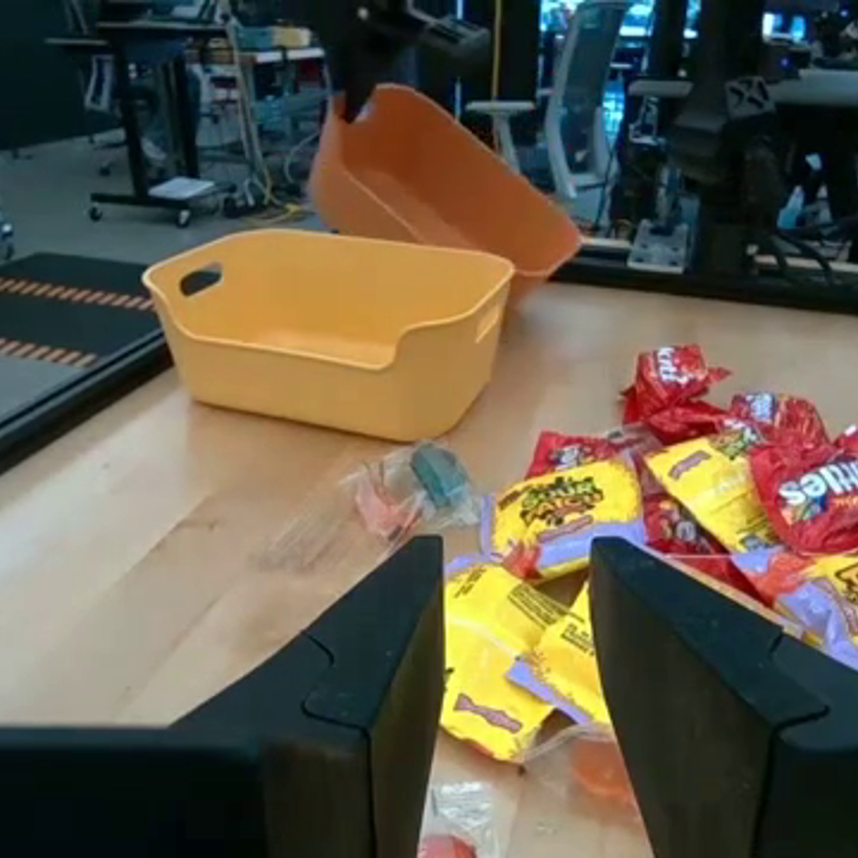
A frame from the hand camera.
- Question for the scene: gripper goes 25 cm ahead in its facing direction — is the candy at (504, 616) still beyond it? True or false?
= False.
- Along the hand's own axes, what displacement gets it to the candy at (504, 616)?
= Right 0.6 cm, then down 11.0 cm, then forward 15.9 cm.
